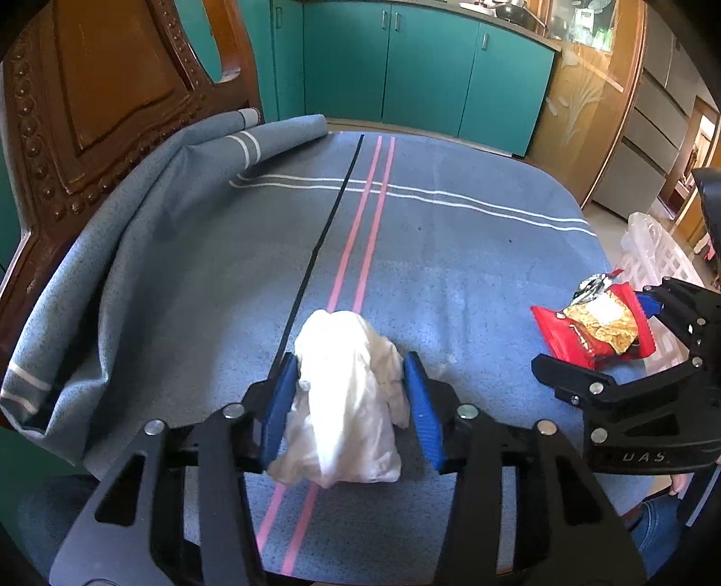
**Question:** Please report the distance between the lens and the blue striped tablecloth at (216, 270).
**Answer:** 172 mm.

**Question:** Compare the surface at (429, 175) with the crumpled white tissue wad: which one is closer to the camera?
**Answer:** The crumpled white tissue wad.

